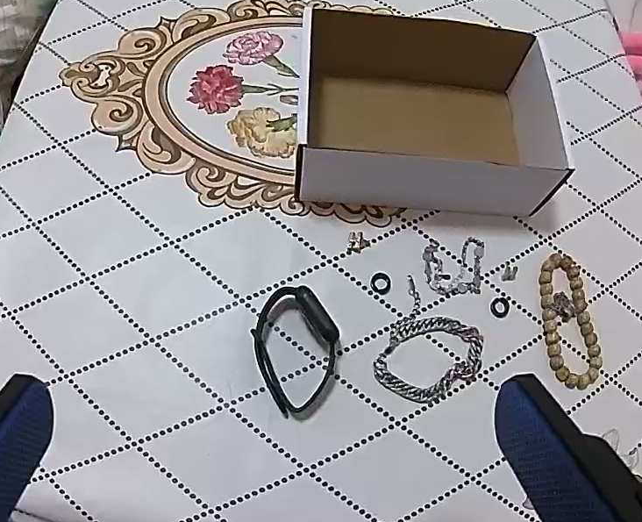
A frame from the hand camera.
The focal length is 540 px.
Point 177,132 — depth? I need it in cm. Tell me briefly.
Somewhere near 38.0 cm.

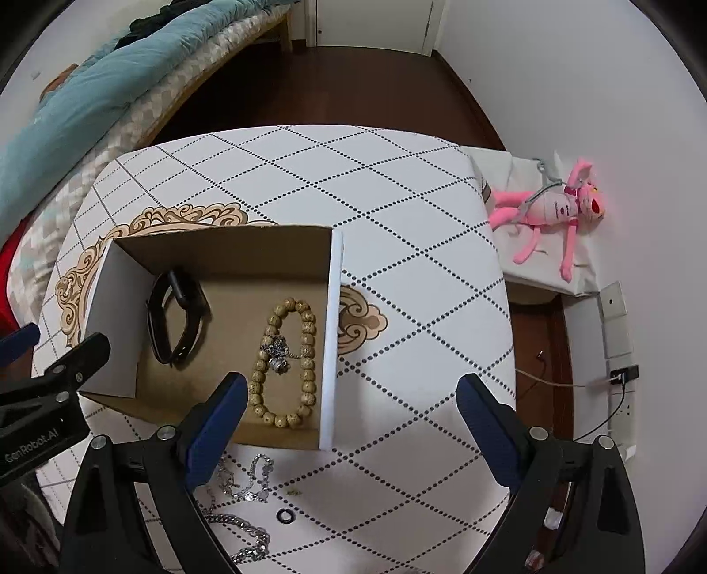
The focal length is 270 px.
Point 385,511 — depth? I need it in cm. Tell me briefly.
Somewhere near 15.5 cm.

